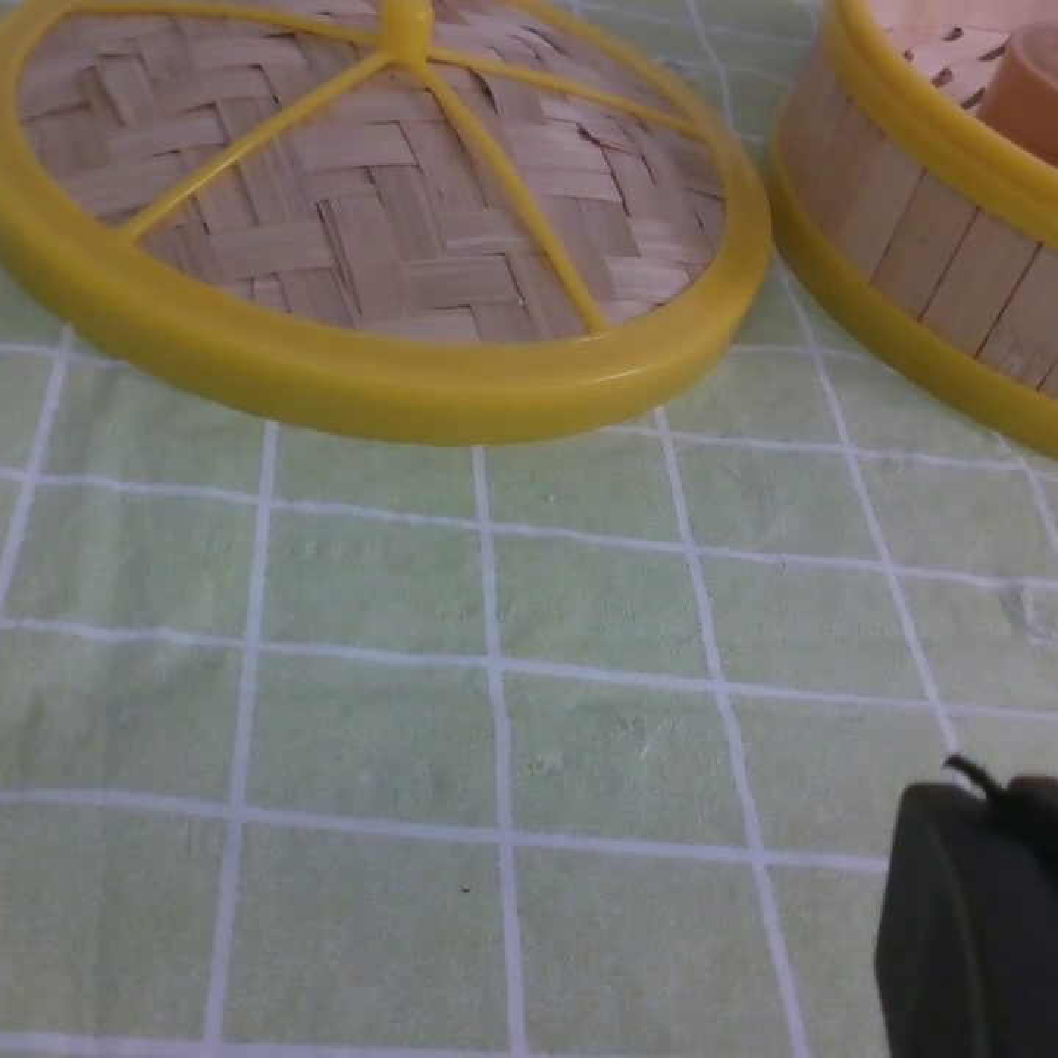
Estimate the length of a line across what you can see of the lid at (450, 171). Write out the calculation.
Actual span ~ 18.3 cm
Edge pixels: (47, 171), (717, 171)
Span in pixels = 717 - 47 = 670 px
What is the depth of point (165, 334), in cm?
29.1
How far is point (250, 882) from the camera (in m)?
0.219
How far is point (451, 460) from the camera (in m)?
0.301
